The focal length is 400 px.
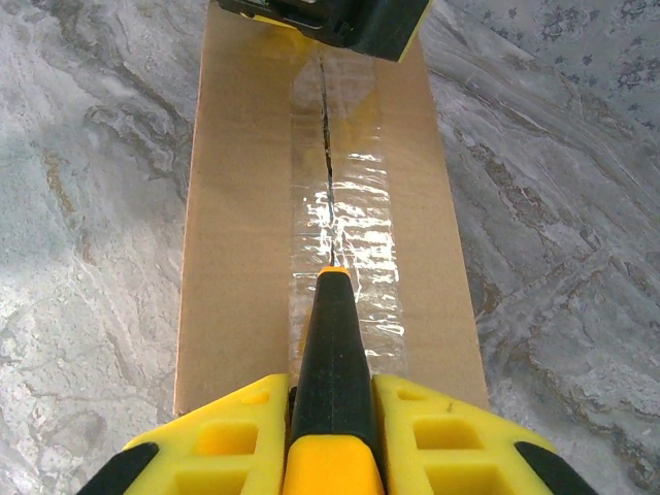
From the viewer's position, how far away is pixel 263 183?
7.86 inches

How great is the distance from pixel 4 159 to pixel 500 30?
60.7 cm

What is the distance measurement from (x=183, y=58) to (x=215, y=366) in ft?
1.255

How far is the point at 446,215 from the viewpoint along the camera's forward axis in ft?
0.671

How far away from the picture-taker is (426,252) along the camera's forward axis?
7.66 inches

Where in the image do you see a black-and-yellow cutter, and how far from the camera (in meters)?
[332,341], 0.090 meters

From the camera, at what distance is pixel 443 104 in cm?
46.7

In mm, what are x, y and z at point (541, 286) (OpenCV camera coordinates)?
(207, 38, 394)

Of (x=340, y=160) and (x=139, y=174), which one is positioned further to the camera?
(x=139, y=174)

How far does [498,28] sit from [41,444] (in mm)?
681

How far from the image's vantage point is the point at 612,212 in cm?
44.7

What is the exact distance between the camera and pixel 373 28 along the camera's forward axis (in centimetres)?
16.5

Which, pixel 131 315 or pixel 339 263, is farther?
pixel 131 315

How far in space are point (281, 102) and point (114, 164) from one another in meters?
0.225

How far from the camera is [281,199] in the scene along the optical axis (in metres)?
0.197

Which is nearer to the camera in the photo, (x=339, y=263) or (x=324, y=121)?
(x=339, y=263)

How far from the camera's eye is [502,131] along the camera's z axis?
467 mm

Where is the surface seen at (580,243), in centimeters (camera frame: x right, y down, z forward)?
(26.3, -0.4, 42.2)
